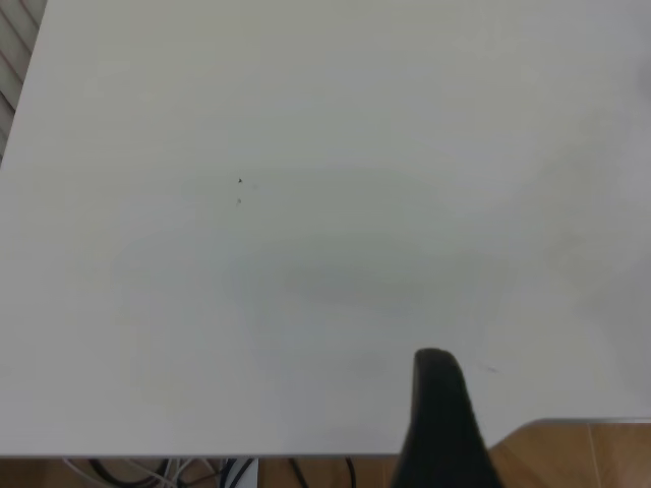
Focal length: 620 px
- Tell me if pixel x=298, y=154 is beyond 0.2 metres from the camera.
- yes
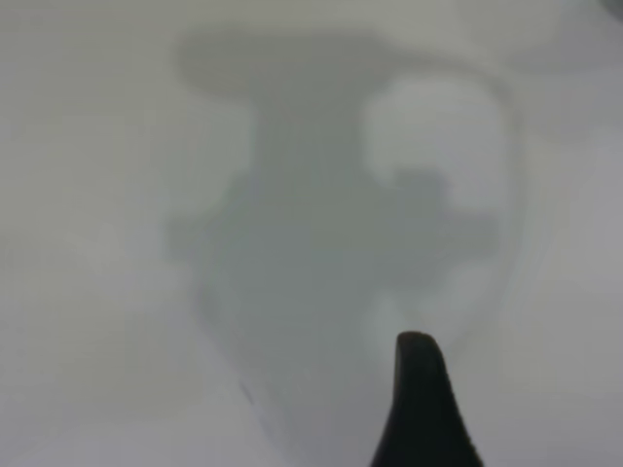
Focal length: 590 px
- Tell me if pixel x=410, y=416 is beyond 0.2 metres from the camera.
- no
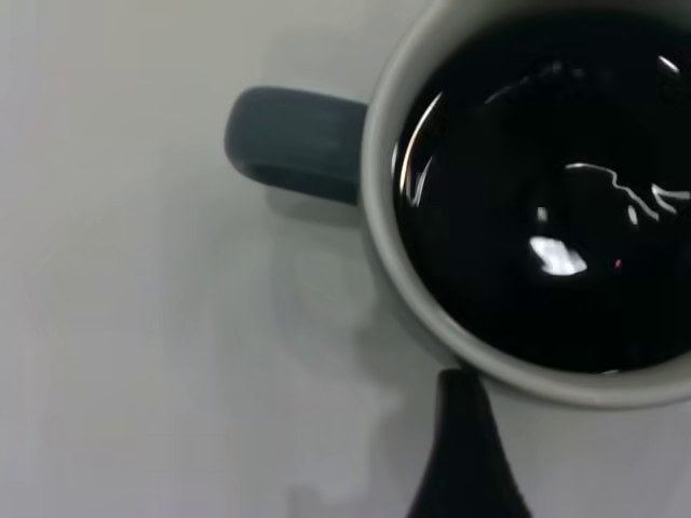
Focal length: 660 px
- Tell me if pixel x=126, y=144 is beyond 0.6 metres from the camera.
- no
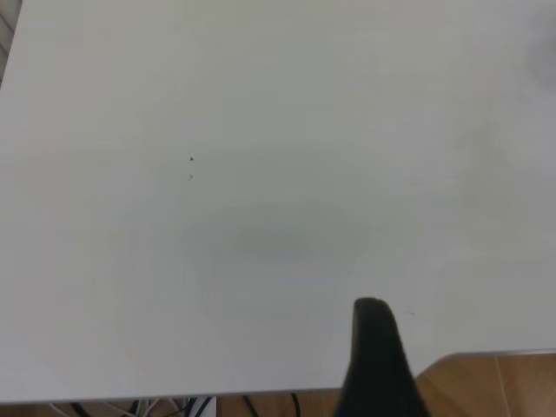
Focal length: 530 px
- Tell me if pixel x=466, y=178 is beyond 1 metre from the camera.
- no
